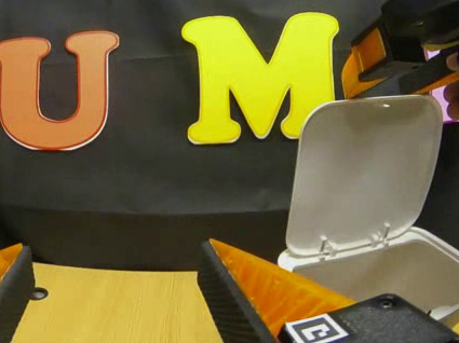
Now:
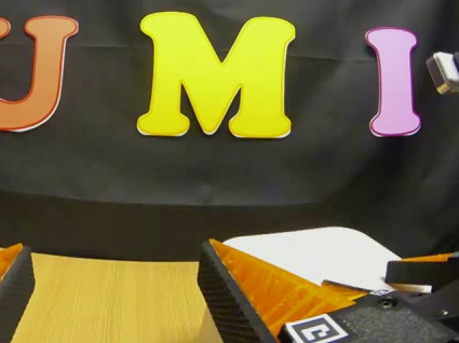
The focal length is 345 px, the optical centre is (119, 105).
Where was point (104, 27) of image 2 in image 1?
[145, 38]
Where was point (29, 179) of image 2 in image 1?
[88, 194]
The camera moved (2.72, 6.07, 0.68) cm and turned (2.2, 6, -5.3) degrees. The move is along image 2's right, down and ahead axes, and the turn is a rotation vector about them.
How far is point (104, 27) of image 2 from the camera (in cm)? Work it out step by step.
In image 1: (145, 38)
Lens distortion: too large to triangulate
Depth ~ 68.7 cm
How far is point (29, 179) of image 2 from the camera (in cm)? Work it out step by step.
In image 1: (88, 194)
Lens distortion: too large to triangulate
Depth ~ 70.7 cm
